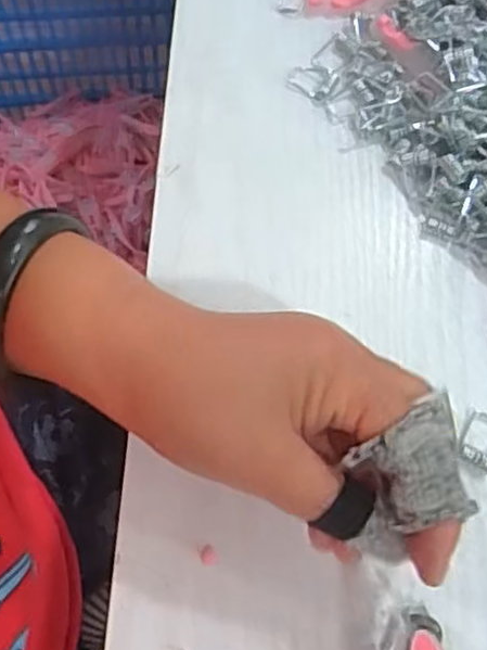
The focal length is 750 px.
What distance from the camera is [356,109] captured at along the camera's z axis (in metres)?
0.362

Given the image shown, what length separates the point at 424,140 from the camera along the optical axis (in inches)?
13.64

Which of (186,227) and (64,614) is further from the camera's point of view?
(64,614)

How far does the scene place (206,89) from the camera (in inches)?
14.34

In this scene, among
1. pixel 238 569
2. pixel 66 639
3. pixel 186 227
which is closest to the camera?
pixel 238 569

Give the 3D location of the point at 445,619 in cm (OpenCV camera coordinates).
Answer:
(7.2, 10.6, 29.5)

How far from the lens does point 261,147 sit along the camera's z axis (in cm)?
35.4

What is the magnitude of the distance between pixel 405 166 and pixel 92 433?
0.798 ft

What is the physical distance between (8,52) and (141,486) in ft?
2.572

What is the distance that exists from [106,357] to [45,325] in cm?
2.5

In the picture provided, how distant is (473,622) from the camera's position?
29.6 centimetres

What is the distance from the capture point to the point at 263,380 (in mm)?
241

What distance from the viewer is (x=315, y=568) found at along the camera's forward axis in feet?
0.982

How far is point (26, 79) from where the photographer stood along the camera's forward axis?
0.962 metres

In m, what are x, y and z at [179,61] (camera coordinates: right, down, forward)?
(-0.032, -0.133, 0.364)

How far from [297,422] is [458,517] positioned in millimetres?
54

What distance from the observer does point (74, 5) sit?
2.778ft

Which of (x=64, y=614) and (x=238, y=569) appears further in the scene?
(x=64, y=614)

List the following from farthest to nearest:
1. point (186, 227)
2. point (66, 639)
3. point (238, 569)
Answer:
point (66, 639) → point (186, 227) → point (238, 569)

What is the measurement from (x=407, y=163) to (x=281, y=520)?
0.554ft

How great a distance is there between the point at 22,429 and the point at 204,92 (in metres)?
0.218

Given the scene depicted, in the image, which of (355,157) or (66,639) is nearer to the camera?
(355,157)

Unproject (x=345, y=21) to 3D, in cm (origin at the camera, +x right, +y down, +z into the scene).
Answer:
(5.1, -15.5, 37.5)
